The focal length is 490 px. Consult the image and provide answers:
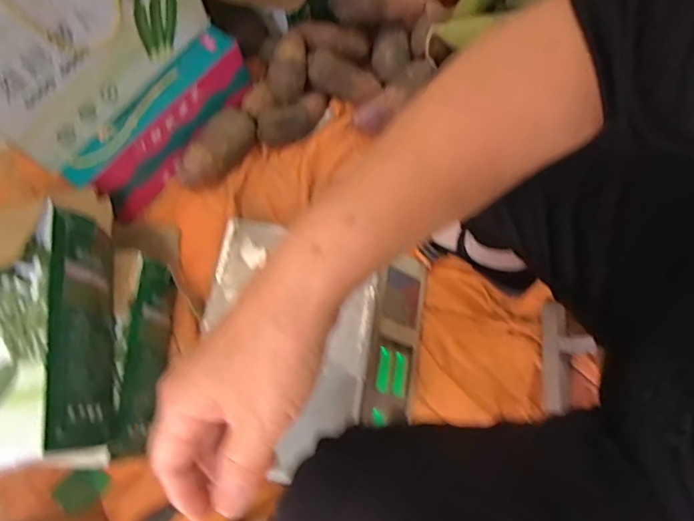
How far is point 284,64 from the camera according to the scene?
2.689 ft

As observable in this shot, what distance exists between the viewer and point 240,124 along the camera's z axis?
82.6cm

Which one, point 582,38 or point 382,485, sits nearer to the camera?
point 582,38

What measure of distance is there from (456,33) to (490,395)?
0.612m

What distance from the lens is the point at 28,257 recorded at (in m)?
0.525

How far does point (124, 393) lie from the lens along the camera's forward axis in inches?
25.01

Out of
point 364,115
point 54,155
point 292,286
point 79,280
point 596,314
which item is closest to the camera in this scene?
point 292,286

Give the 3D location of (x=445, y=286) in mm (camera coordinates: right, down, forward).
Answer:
(155, 41, 779)

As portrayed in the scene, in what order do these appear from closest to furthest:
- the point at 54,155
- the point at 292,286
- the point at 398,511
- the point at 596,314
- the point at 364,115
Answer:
the point at 292,286 < the point at 398,511 < the point at 596,314 < the point at 54,155 < the point at 364,115

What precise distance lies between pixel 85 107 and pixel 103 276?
271 mm

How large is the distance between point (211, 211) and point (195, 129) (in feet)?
0.449

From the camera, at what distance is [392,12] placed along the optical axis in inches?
34.27

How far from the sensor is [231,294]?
0.691m

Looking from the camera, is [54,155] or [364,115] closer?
[54,155]

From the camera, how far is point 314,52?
0.837 meters

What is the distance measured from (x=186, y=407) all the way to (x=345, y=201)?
0.375 ft

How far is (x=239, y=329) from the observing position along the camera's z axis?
208 mm

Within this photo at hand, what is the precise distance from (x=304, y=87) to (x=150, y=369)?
51.0 centimetres

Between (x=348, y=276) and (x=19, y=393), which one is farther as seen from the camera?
(x=19, y=393)

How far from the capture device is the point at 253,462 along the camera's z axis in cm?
22.6

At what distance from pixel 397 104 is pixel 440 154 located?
657 mm

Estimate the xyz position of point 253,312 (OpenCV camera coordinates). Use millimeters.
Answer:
(-39, 22, 207)

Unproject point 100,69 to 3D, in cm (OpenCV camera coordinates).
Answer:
(-34.8, -26.9, 69.6)
